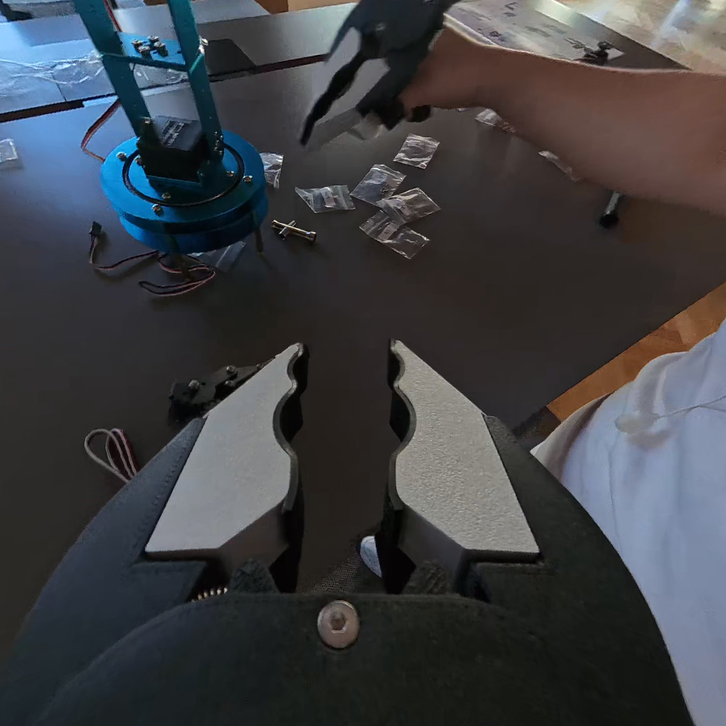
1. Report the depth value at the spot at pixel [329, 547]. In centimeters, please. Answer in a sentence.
Along the camera's viewing axis, the spot at pixel [329, 547] is 22.0 centimeters out.
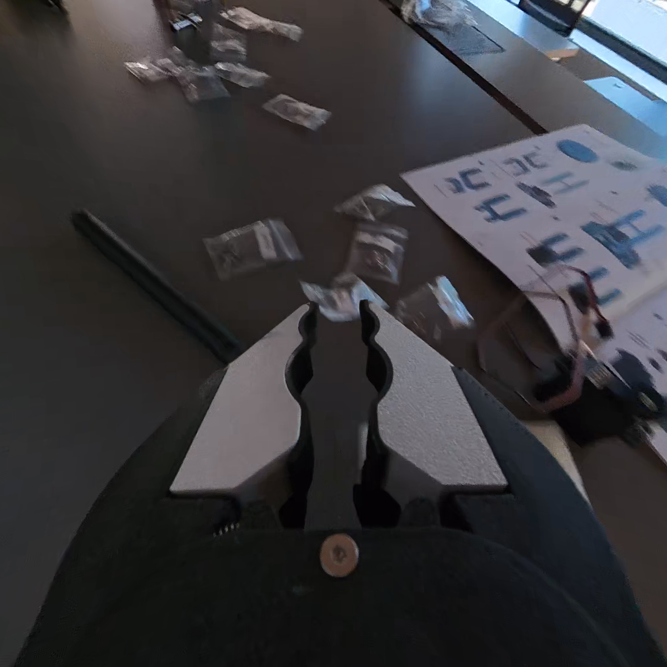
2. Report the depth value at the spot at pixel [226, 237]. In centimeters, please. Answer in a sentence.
Along the camera's viewing axis, the spot at pixel [226, 237] is 24.3 centimeters out.
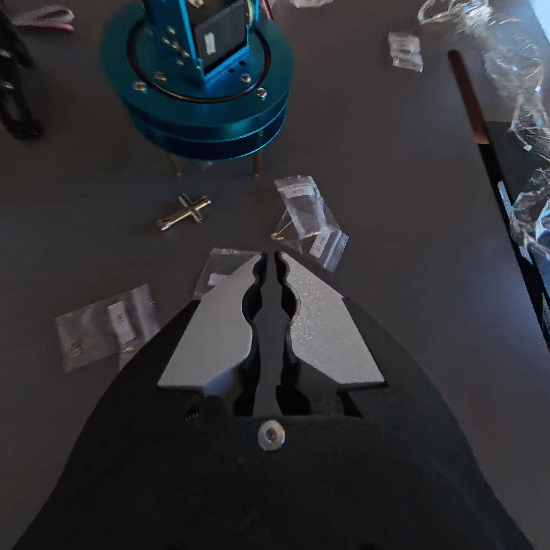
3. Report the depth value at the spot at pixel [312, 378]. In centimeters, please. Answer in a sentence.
Along the camera's viewing axis, the spot at pixel [312, 378] is 6.8 centimeters out.
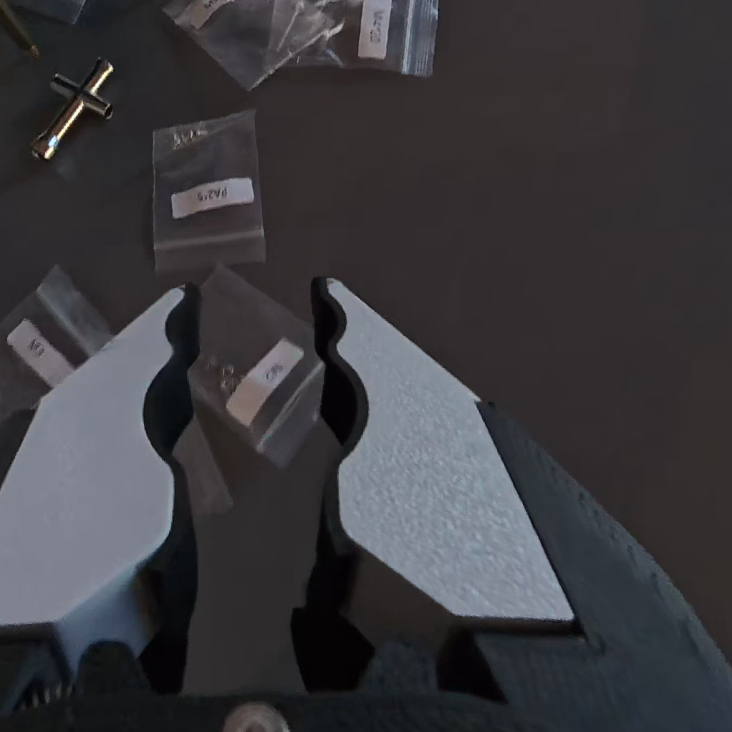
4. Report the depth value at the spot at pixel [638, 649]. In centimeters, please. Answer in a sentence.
Along the camera's viewing axis, the spot at pixel [638, 649] is 6.9 centimeters out.
